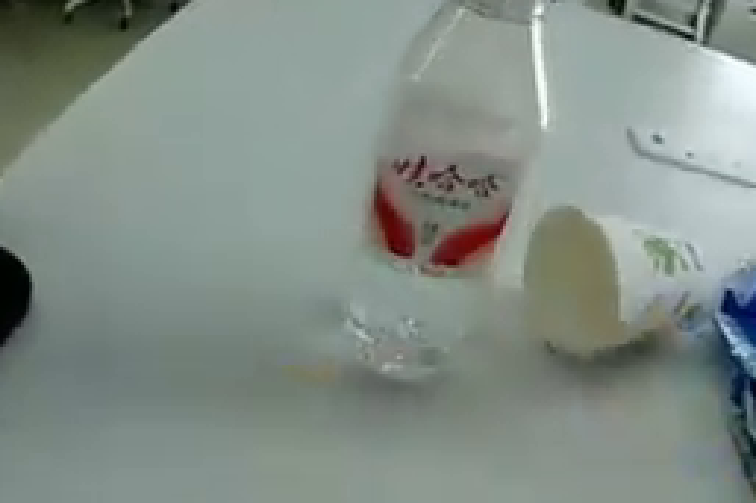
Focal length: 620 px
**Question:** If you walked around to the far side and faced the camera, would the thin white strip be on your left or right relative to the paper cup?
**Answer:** Left.

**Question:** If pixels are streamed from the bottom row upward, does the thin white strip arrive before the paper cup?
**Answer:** No.

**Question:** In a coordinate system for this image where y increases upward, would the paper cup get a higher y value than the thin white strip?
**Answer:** No.

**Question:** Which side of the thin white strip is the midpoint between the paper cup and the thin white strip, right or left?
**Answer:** Left.

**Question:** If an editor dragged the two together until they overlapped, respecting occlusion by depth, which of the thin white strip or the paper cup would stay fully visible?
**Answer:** The paper cup.

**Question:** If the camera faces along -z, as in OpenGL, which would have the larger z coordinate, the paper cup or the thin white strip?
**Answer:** The paper cup.

